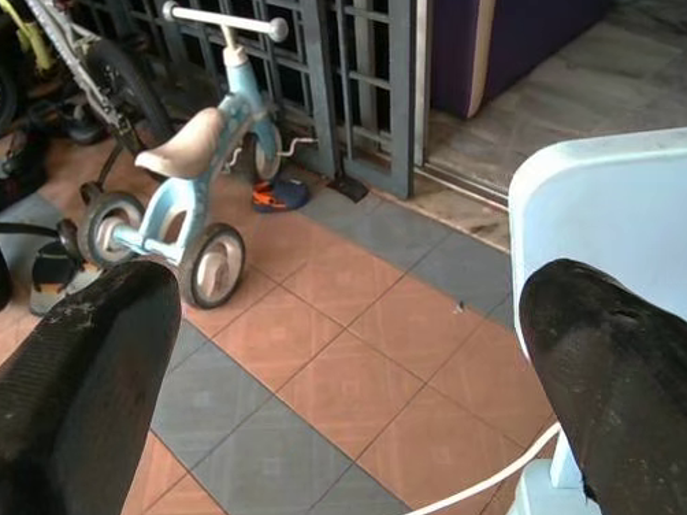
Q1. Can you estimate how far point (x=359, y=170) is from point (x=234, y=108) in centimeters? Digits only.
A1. 32.0

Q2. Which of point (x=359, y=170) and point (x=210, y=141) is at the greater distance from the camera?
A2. point (x=359, y=170)

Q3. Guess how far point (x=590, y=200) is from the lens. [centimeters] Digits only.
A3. 33.0

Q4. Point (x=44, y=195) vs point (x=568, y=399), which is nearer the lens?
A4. point (x=568, y=399)

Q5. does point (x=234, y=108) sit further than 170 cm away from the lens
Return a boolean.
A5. False

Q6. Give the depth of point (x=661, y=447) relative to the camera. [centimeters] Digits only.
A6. 6.7

